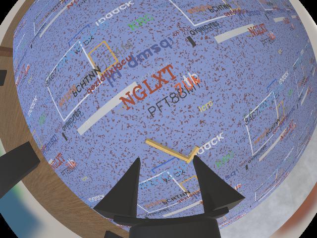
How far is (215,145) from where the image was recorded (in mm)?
161

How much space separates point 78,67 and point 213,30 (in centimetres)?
21.2

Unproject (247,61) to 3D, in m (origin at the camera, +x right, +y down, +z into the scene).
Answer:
(0.146, -0.094, 0.131)

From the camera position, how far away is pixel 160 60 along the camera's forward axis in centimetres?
13.4

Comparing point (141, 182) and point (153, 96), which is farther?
point (141, 182)

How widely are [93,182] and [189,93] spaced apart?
238 mm

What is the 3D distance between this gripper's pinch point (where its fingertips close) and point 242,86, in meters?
0.158

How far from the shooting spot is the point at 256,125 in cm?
15.5

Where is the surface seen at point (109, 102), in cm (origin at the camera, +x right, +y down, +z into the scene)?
(-6.7, -2.3, 14.5)

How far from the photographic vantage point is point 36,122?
14.9cm

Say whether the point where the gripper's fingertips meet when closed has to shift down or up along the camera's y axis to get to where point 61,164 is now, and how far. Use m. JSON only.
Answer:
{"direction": "down", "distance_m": 0.048}

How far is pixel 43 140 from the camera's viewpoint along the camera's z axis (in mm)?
159

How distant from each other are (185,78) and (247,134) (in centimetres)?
14.6

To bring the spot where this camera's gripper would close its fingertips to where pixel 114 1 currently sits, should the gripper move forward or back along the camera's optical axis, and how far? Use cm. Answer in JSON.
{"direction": "back", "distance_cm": 2.3}

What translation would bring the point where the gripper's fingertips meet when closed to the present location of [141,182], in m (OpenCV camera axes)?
(-0.039, 0.060, 0.045)

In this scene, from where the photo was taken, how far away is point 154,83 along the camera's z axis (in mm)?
140

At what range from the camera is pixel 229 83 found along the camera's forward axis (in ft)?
0.460

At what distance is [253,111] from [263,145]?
0.093 meters

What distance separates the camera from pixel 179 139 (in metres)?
0.157

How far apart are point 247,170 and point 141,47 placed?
11.94 inches

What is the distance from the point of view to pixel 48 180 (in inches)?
39.64

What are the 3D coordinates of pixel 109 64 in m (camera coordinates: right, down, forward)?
(-0.066, -0.073, 0.133)

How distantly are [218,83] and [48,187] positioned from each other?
2517 mm

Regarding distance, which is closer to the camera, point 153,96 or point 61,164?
point 153,96

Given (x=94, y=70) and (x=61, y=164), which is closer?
(x=94, y=70)
